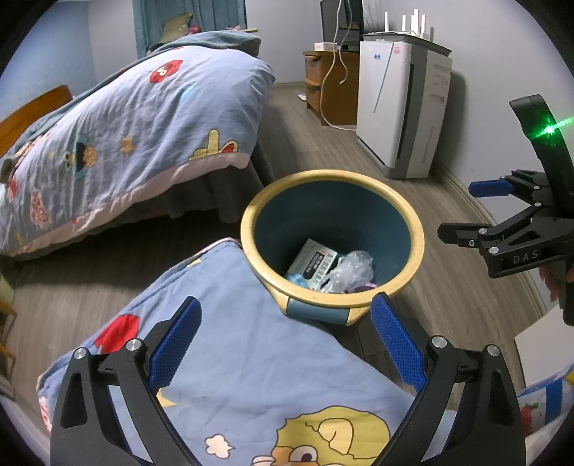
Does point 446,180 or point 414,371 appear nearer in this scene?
point 414,371

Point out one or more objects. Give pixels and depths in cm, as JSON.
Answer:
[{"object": "cartoon-print quilt", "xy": [136, 118], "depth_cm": 31.6}]

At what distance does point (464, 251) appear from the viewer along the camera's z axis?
1.800 feet

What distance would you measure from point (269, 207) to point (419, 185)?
0.75 metres

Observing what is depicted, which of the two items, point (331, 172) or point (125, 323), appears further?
point (331, 172)

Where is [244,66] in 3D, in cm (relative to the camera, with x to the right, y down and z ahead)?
(-7.2, -29.0, 28.8)

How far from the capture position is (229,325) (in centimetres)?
23.3

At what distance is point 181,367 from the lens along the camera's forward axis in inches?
7.81

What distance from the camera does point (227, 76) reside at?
10.81 inches

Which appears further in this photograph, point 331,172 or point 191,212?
point 191,212

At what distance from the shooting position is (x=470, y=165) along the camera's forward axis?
0.60m

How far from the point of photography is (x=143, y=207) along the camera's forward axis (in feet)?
1.53

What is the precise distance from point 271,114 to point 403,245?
1.52 metres

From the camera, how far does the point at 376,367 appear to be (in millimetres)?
376

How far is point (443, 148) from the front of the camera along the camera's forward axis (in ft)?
2.42

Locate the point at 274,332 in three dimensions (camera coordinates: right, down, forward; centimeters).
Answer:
(-1.4, 10.5, 22.5)

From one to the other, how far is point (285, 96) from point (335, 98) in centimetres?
111.1

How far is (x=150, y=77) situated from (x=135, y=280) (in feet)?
1.83
